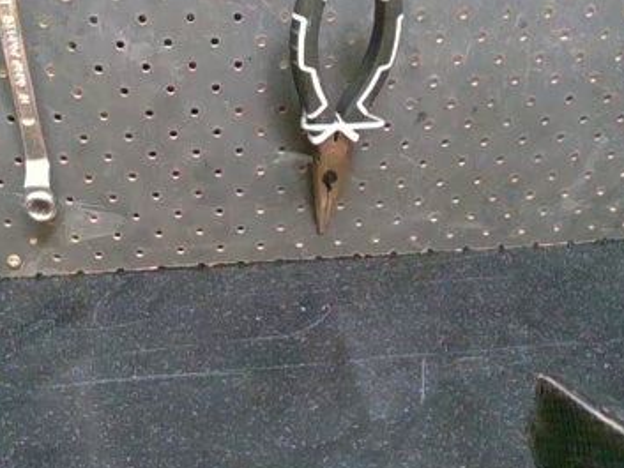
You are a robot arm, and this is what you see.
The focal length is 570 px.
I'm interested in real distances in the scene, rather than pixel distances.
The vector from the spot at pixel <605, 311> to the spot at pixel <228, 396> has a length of 23.4 cm.
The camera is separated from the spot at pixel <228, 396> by 28.6 cm.
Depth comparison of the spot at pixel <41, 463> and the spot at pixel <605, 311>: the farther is the spot at pixel <605, 311>.
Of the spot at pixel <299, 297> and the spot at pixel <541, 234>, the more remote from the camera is the spot at pixel <541, 234>.
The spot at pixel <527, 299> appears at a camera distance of 37.1 cm.
